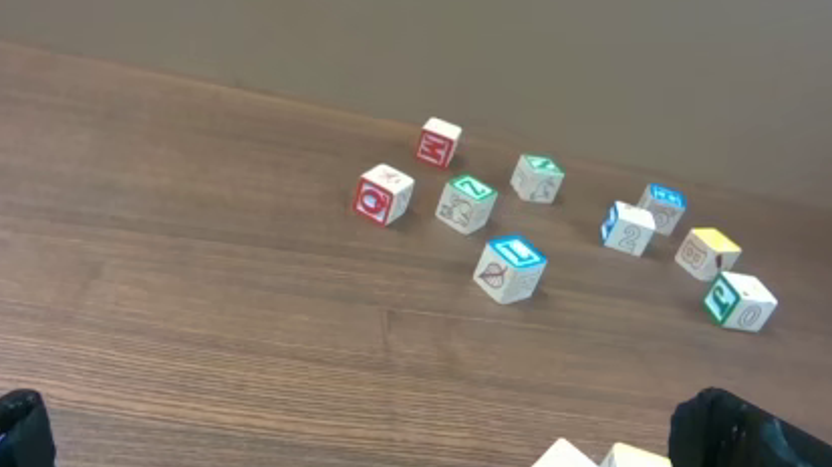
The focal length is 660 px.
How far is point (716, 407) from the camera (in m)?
0.088
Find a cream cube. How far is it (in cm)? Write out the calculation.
Location: (536, 178)
Edges: (512, 175), (560, 183)
Apparent span = √((560 − 512)² + (183 − 175)²) = 49 px
True span ≈ 4.0 cm
Depth = focal length × true span / apparent span = 660 × 4.0 / 49 = 53.9 cm
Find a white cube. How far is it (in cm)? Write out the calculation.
Location: (514, 262)
Edges: (494, 299), (523, 240)
Apparent span = √((523 − 494)² + (299 − 240)²) = 66 px
True span ≈ 4.4 cm
Depth = focal length × true span / apparent span = 660 × 4.4 / 66 = 44.0 cm
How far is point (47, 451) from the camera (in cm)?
9.4
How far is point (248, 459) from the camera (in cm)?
28.0
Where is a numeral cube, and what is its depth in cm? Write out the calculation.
Location: (738, 302)
Edges: (728, 326), (752, 278)
Apparent span = √((752 − 728)² + (326 − 278)²) = 54 px
True span ≈ 3.9 cm
Depth = focal length × true span / apparent span = 660 × 3.9 / 54 = 47.7 cm
